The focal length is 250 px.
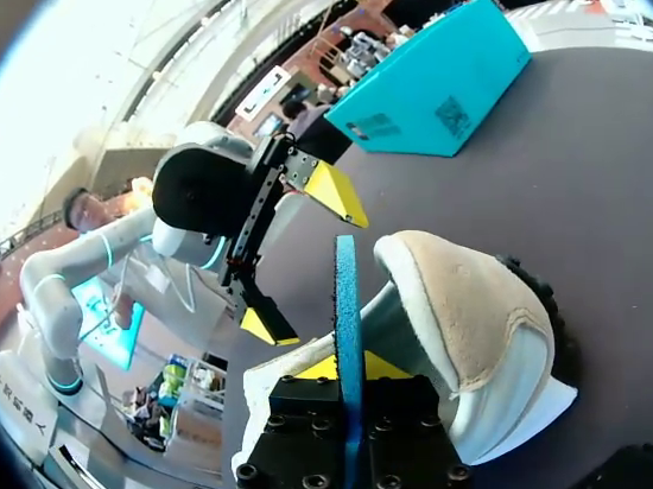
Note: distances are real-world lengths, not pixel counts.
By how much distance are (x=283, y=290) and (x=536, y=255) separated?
46.4 centimetres

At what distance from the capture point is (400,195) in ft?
1.104

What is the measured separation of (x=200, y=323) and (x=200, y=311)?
48mm

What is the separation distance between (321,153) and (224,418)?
1582 mm

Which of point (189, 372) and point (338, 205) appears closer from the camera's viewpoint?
point (338, 205)

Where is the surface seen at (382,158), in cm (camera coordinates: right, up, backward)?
(11.1, 17.8, -48.2)

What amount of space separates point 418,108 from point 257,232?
0.746 feet

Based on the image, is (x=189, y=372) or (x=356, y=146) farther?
(x=189, y=372)

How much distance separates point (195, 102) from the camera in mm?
5394

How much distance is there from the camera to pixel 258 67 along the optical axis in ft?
18.381

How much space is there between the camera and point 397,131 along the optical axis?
34.1 centimetres

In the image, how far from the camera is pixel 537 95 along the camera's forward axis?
0.190 m

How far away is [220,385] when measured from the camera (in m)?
1.833

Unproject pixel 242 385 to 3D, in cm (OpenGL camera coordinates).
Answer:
(-17.4, -27.3, -42.1)

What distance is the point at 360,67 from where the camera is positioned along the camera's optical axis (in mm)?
3798

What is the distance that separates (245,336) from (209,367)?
1.786 metres

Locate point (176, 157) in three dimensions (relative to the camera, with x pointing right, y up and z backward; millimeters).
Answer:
(-114, 66, -155)

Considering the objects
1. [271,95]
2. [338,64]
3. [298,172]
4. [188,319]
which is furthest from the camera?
[271,95]

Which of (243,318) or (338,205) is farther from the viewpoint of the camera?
(243,318)

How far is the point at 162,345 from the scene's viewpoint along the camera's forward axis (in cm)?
221.5

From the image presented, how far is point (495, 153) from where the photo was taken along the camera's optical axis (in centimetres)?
21.4

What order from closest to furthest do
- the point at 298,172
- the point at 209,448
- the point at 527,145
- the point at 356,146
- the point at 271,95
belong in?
the point at 298,172, the point at 527,145, the point at 356,146, the point at 209,448, the point at 271,95

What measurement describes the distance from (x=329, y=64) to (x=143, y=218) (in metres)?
7.170
